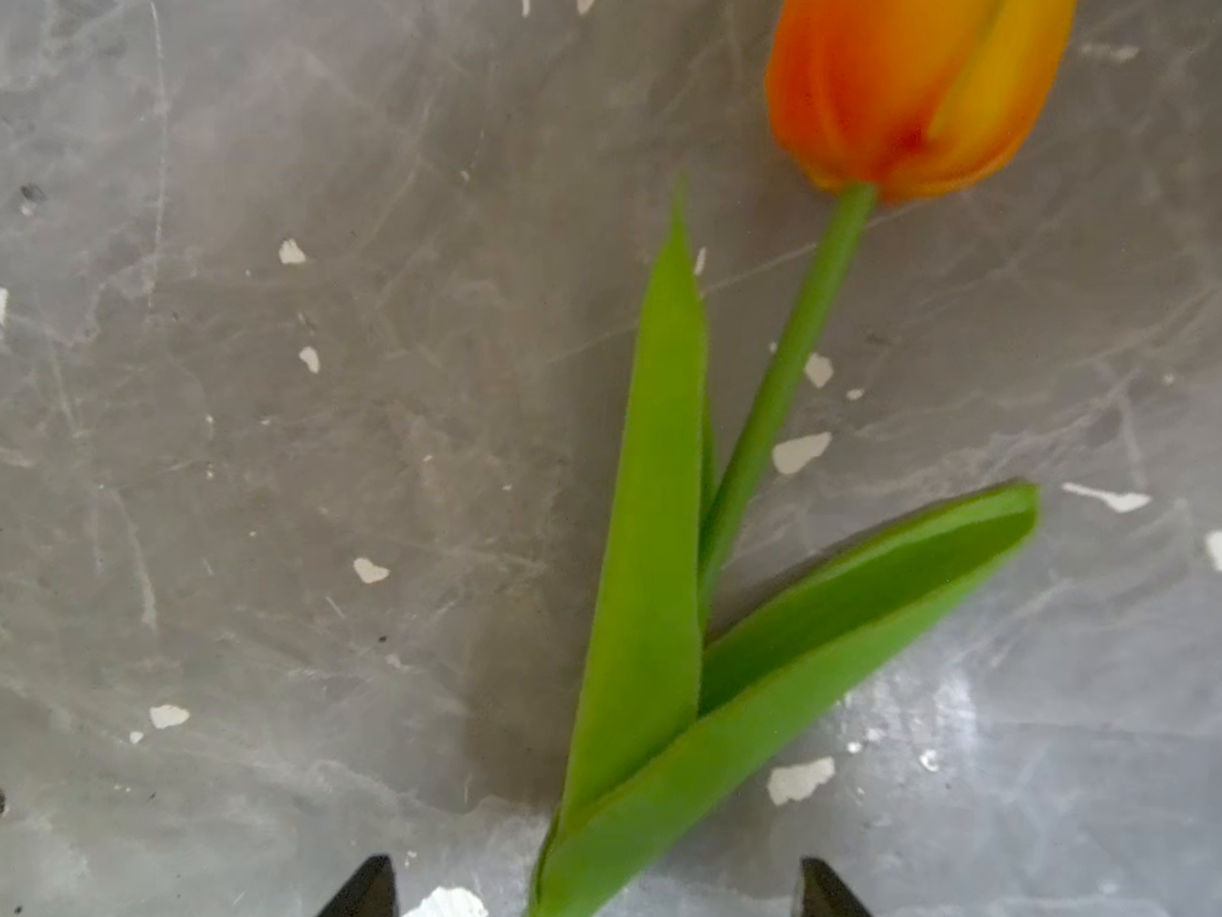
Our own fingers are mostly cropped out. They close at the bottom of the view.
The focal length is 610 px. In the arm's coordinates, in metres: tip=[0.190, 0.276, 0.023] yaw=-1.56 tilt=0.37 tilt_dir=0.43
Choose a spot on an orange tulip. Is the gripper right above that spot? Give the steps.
Orange tulip: pixel (909, 77)
Going straight down, the gripper lands at: (597, 850)
Offset right in the image ≈ 0.039 m
Offset up in the image ≈ 0.104 m
Image right, in the arm's axes = (cos(yaw), sin(yaw)) = (cos(-1.56), sin(-1.56)) = (0.011, -1.000)
Image up, in the arm's axes = (-sin(yaw), cos(yaw)) = (1.000, 0.011)
Move = offset right × image right + offset up × image up = 0.039 × (0.011, -1.000) + 0.104 × (1.000, 0.011) = (0.104, -0.038) m
Target = tip + move = (0.190, 0.276) + (0.104, -0.038) = (0.294, 0.238) m
Length of the move = √(0.104² + (-0.038)²) = 0.111 m
Lined up (within 0.02 m)? 0.111 ≥ 0.02, so no
